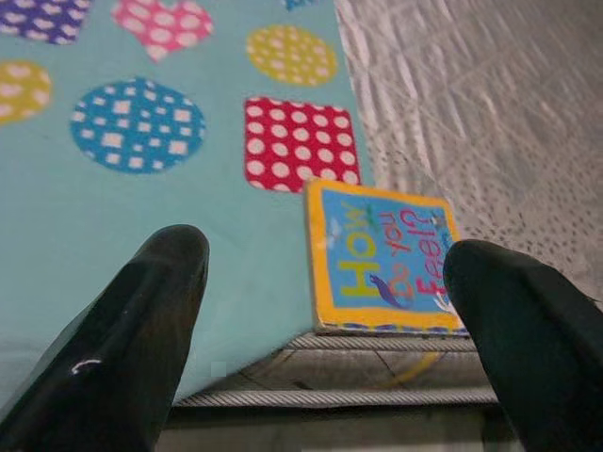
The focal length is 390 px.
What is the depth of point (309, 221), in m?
0.391
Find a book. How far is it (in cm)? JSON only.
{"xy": [380, 242], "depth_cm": 40.7}
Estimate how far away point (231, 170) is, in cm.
41.0
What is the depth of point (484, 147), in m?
0.560
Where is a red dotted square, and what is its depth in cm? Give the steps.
Location: (298, 143)
Edges: (245, 145), (354, 145)
Size in the image = 354 - 245 = 109 px
Actual size: about 13.7 cm
Distance from the camera = focal length * actual size / size in the image = 390 * 13.7 / 109 = 49.0 cm
